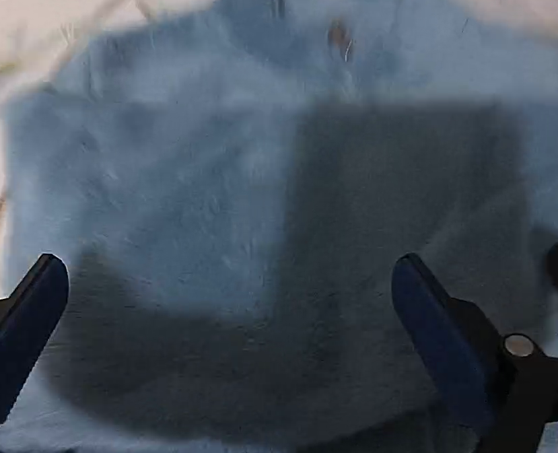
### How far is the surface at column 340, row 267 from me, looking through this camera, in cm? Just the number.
14.5

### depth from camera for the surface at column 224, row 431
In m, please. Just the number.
0.121

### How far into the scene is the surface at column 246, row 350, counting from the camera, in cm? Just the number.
12.8

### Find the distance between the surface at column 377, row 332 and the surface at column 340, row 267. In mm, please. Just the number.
27

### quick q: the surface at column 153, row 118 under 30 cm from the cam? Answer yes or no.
Yes.

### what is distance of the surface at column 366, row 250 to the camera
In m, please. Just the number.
0.149

